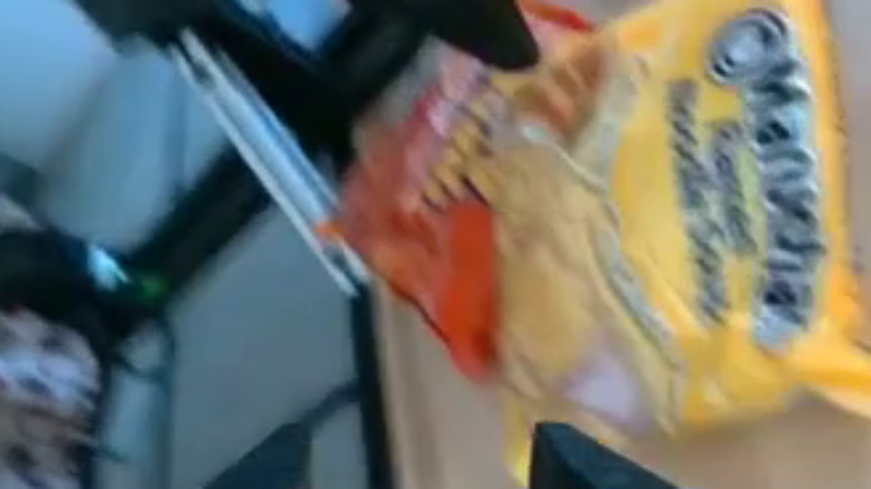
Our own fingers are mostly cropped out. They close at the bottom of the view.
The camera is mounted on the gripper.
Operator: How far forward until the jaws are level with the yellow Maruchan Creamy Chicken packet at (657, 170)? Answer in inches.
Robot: Still 5.4 inches.
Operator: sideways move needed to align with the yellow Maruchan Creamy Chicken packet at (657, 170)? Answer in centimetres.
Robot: Roughly 7.1 centimetres to the right for the yellow Maruchan Creamy Chicken packet at (657, 170).
